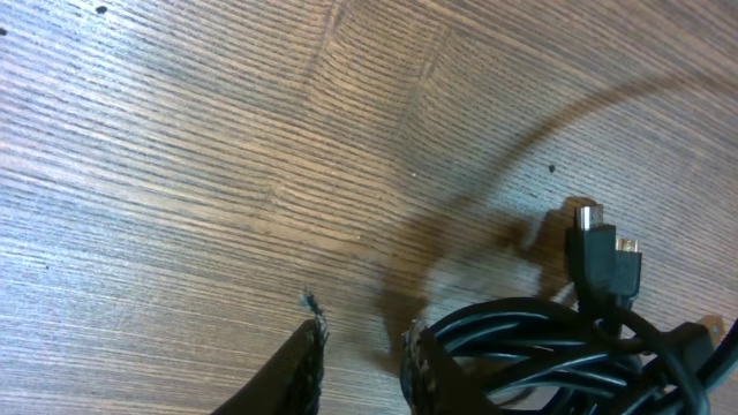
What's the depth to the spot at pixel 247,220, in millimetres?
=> Roughly 139 mm
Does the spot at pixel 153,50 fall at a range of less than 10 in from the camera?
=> Yes
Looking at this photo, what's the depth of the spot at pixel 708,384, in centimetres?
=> Roughly 11.4 cm
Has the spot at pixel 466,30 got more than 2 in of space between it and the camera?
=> Yes
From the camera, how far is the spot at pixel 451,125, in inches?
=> Roughly 5.6 in
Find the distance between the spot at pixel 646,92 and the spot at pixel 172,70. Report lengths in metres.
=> Roughly 0.180 m
